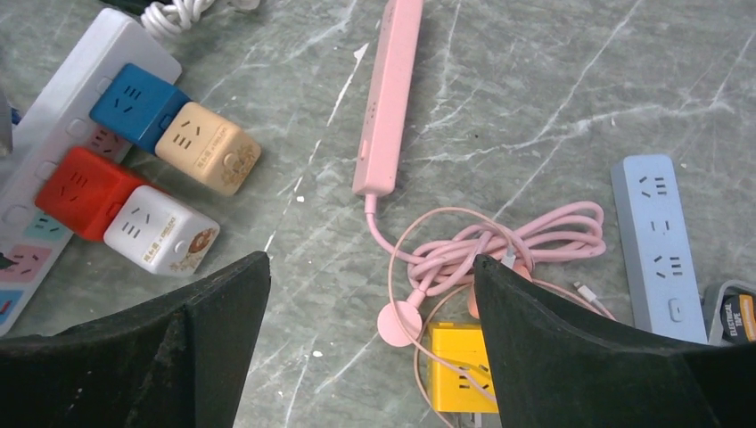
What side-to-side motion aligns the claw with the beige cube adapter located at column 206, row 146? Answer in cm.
14.3 to the left
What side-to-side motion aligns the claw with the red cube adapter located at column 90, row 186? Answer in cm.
23.4 to the left
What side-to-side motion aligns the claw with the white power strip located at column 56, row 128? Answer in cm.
26.0 to the left
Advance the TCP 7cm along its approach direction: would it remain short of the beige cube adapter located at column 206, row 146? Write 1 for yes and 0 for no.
1
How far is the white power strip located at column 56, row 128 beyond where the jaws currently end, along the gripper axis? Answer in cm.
16.8
